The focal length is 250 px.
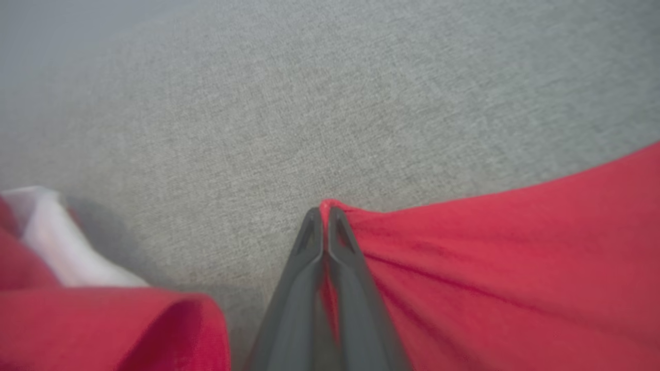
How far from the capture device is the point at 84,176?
0.118 m

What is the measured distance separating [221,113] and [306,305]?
0.097 m

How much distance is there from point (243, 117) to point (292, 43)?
51 mm

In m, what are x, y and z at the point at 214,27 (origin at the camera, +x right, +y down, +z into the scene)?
(-0.069, -0.102, 0.149)

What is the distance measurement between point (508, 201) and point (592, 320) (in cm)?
4.1

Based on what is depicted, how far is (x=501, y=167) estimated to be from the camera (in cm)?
9.1

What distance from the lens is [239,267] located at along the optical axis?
90 millimetres

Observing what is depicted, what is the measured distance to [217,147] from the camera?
111mm

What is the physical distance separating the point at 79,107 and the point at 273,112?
0.401 feet

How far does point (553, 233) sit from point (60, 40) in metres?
0.326

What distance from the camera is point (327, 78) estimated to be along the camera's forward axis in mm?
118

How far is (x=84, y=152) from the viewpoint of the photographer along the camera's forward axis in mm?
124

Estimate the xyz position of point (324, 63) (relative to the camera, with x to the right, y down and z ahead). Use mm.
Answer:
(-3, -64, 122)

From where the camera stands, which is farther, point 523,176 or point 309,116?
point 309,116

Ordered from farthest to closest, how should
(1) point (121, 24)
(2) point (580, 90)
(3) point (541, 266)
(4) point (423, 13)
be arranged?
(1) point (121, 24) > (4) point (423, 13) > (2) point (580, 90) > (3) point (541, 266)

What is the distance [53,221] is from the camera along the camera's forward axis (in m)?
0.079

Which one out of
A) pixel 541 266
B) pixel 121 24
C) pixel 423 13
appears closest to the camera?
pixel 541 266

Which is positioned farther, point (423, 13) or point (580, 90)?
point (423, 13)

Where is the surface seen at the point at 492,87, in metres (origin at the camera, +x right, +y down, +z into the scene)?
(0.068, -0.046, 0.104)

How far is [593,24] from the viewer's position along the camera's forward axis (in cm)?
11.0

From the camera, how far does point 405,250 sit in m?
0.086

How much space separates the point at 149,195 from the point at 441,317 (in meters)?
0.122

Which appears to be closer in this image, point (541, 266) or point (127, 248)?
point (541, 266)
